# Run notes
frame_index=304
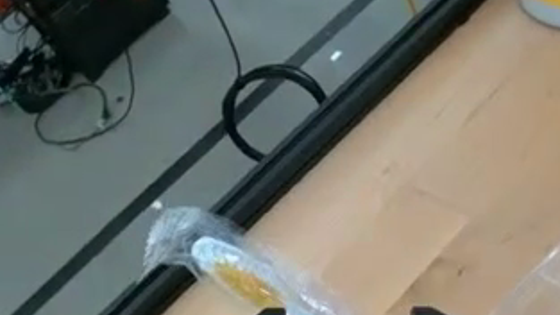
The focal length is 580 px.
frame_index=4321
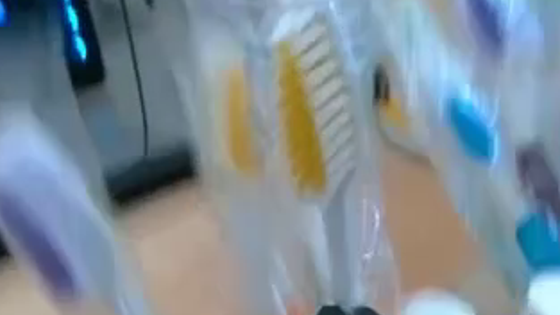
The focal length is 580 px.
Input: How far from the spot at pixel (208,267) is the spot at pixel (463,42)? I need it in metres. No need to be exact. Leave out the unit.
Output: 0.19
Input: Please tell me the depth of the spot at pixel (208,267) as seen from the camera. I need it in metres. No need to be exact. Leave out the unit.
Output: 0.31
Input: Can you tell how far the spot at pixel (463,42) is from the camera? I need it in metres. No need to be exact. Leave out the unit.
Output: 0.17
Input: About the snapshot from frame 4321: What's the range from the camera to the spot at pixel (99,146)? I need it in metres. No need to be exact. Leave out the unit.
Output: 2.01
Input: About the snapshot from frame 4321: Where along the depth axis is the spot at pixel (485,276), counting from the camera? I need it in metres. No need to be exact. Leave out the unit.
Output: 0.29
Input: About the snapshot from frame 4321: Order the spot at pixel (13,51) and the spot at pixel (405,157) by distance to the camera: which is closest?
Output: spot at pixel (405,157)
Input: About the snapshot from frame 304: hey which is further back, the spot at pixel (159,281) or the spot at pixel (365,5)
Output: spot at pixel (365,5)
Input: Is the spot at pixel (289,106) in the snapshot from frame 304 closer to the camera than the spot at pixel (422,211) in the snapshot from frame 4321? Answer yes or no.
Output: no
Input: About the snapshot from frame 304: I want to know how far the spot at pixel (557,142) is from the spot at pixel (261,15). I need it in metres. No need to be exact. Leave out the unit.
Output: 1.93
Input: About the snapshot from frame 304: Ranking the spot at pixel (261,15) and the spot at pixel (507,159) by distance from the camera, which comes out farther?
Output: spot at pixel (261,15)
